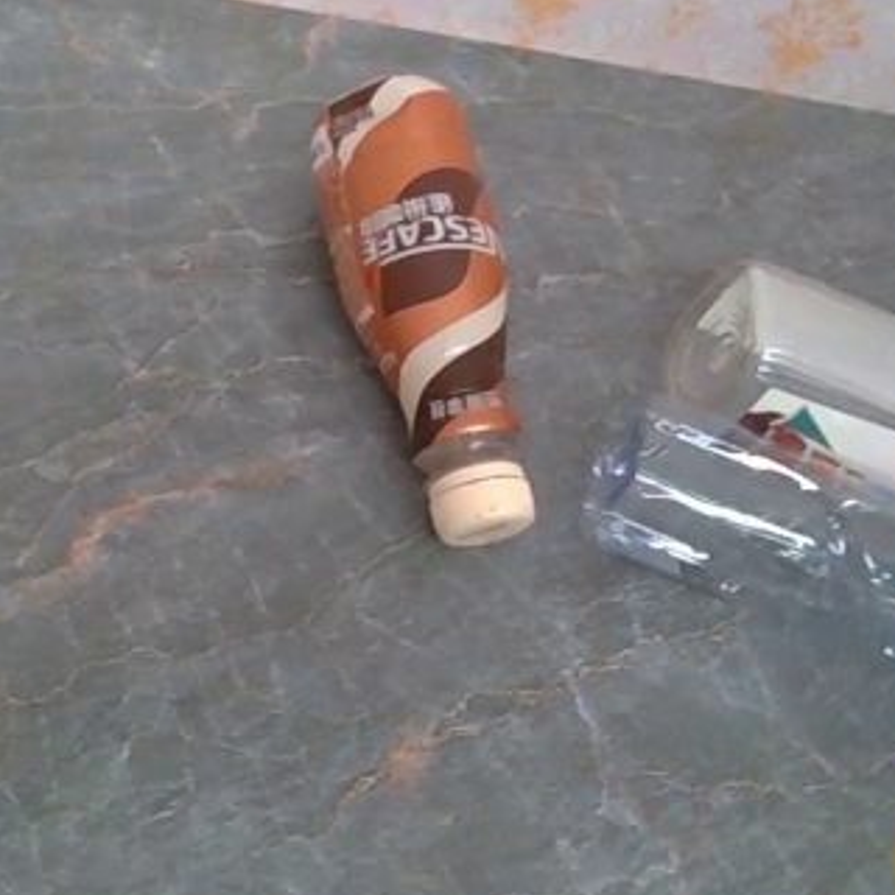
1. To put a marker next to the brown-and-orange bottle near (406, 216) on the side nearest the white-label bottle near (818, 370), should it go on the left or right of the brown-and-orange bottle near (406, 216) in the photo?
Right
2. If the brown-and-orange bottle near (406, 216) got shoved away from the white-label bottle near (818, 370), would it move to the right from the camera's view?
No
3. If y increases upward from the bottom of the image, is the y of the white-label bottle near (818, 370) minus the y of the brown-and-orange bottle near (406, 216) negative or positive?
Negative
